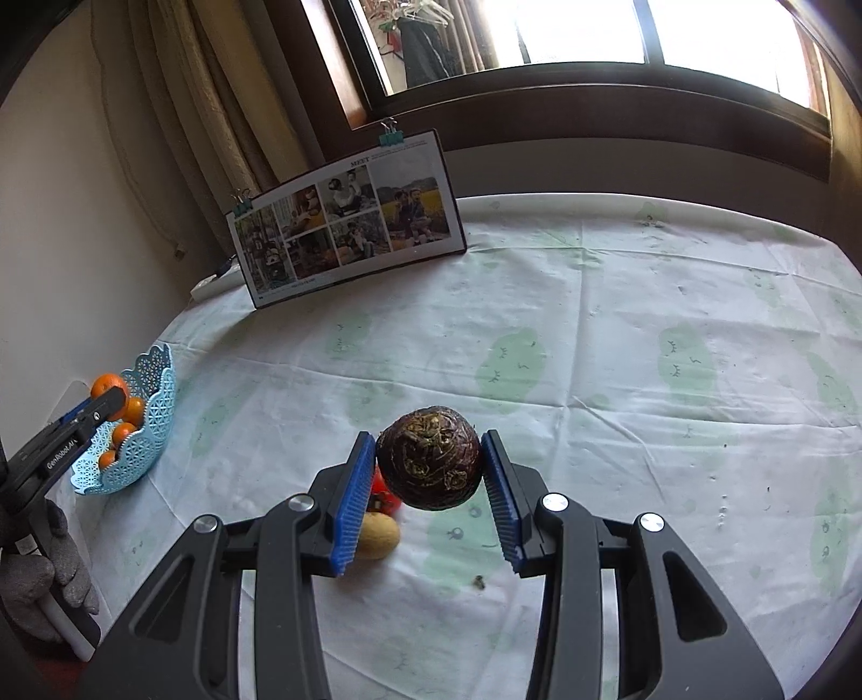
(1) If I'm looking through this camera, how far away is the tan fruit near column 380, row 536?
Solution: 0.138 meters
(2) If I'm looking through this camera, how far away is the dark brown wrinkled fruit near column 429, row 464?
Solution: 0.108 meters
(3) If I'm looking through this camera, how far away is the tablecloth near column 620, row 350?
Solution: 0.196 meters
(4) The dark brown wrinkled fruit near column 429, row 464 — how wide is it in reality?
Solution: 0.037 meters
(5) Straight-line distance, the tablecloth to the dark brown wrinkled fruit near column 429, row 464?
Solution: 0.161 meters
